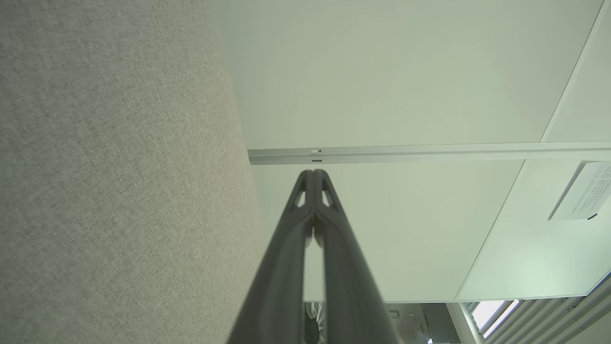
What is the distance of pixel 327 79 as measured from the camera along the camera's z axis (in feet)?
1.98

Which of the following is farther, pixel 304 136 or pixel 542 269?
pixel 542 269

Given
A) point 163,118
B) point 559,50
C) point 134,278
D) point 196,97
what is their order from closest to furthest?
1. point 134,278
2. point 163,118
3. point 196,97
4. point 559,50

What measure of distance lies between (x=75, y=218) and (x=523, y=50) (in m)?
0.83

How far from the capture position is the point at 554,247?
0.94 metres

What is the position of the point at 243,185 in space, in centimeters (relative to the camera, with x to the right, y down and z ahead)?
(-10.6, 3.6, 39.4)

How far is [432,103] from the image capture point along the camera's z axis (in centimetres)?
62.4

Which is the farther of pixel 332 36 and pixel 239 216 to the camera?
pixel 332 36

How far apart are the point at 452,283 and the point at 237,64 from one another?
131.0 cm

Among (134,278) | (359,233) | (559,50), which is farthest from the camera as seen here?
(359,233)

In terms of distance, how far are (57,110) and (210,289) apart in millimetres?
232

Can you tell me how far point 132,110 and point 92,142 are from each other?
40mm

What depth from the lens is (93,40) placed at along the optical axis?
13.4cm

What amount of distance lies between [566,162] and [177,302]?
111.0cm

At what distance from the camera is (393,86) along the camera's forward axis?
1.987 feet

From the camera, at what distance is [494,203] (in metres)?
0.82

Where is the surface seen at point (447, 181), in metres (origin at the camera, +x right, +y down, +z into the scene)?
(0.479, 0.056, 0.782)

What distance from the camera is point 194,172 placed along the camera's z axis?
0.791 ft

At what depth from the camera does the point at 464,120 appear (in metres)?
0.65

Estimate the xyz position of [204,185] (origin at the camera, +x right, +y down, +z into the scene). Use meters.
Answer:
(-0.114, 0.024, 0.260)

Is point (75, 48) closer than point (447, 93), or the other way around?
point (75, 48)

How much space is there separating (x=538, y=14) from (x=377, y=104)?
0.42 metres

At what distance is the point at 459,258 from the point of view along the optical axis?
1002 mm
